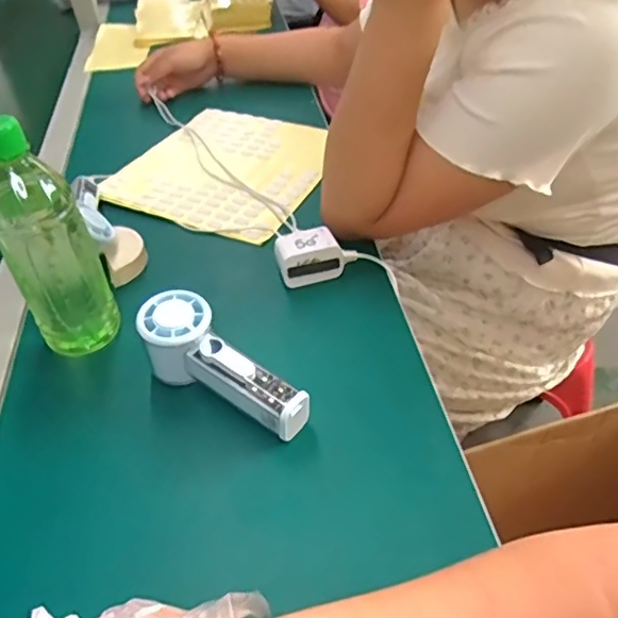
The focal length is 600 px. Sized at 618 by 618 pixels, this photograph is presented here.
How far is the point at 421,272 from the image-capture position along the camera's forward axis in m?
0.74

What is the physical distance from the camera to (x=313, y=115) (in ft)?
2.83

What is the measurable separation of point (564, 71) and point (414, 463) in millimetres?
317

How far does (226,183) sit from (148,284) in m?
0.19

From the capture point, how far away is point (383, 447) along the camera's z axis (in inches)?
17.47

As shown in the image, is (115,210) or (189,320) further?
(115,210)

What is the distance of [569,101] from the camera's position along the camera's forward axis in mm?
481

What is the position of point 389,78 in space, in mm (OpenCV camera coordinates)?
(67, -190, 497)

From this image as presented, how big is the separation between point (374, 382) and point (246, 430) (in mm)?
109

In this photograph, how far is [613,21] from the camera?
0.45 m

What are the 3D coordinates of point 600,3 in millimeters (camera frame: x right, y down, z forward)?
(215, -225, 445)

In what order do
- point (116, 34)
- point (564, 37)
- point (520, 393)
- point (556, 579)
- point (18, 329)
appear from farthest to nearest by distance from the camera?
point (116, 34) → point (520, 393) → point (18, 329) → point (564, 37) → point (556, 579)

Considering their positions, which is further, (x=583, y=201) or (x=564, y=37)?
(x=583, y=201)

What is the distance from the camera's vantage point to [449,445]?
43.5 cm

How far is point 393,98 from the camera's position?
506 millimetres

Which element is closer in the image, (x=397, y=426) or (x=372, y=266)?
(x=397, y=426)

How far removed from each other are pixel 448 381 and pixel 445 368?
0.72 inches

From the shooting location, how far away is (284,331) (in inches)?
20.56

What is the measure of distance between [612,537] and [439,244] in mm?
439

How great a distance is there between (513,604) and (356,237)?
0.37 metres

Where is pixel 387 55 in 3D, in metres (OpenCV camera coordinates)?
(0.064, -0.205, 0.489)

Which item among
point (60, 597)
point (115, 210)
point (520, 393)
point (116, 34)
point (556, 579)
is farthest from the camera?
point (116, 34)

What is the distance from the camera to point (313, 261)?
1.829 feet
